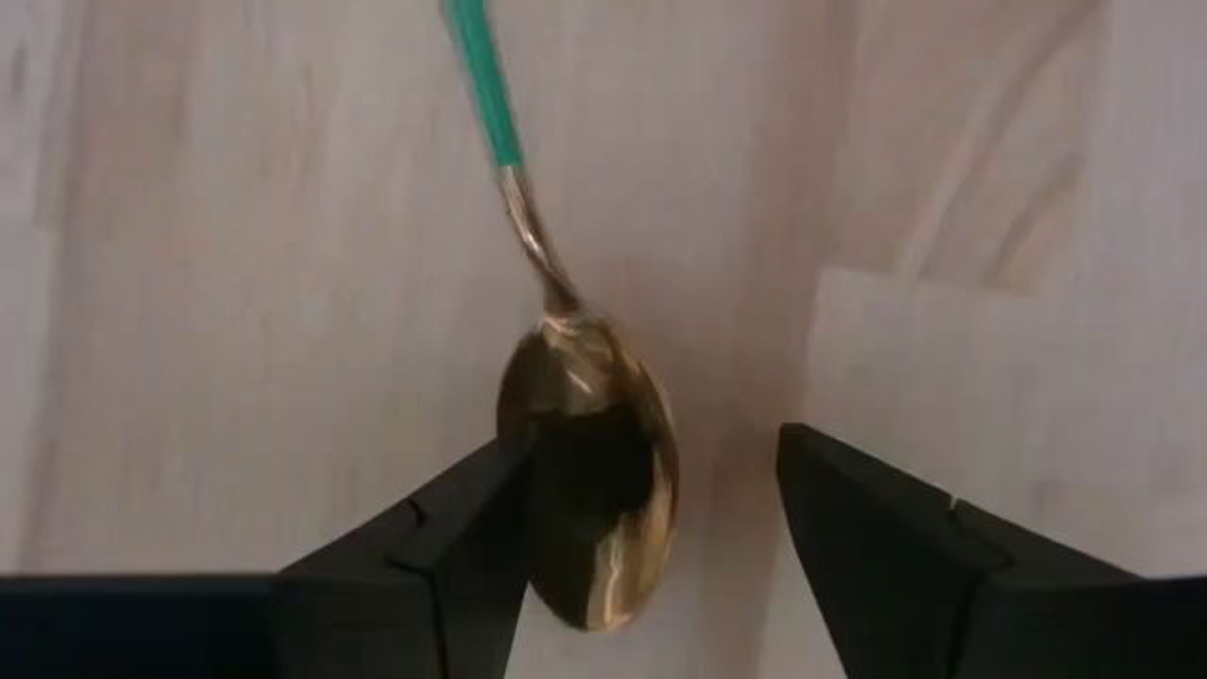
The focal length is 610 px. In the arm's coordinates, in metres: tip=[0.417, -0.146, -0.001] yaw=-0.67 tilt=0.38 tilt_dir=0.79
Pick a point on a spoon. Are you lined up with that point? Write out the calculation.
Spoon: pixel (579, 412)
Going straight down, the gripper lands at: (664, 451)
Gap right in the picture ≈ -0.015 m
Gap up in the picture ≈ 0.008 m
Picture right, in the arm's axes = (cos(yaw), sin(yaw)) = (cos(-0.67), sin(-0.67)) = (0.784, -0.621)
Picture up, in the arm's axes = (-sin(yaw), cos(yaw)) = (0.621, 0.784)
Move = gap right × picture right + gap up × picture up = -0.015 × (0.784, -0.621) + 0.008 × (0.621, 0.784) = (-0.007, 0.016) m
Target = tip + move = (0.417, -0.146) + (-0.007, 0.016) = (0.410, -0.130) m
Length of the move = √((-0.007)² + 0.016²) = 0.017 m
Lined up (within 0.02 m)? 0.017 < 0.02, so yes
